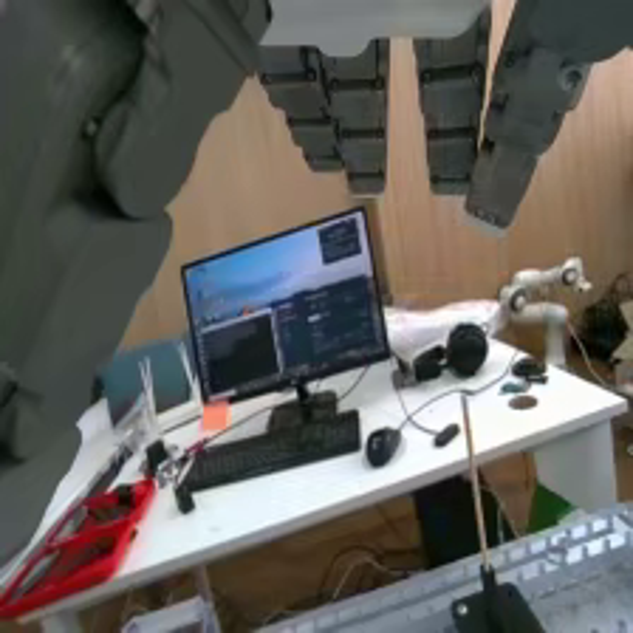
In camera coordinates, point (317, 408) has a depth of 1089 millimeters.
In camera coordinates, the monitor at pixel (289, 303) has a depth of 1078 millimeters.
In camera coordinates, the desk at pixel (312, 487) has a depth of 786 millimeters.
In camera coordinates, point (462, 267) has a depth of 2595 millimeters.
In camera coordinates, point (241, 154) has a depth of 2693 millimeters.
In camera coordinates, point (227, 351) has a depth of 1096 millimeters.
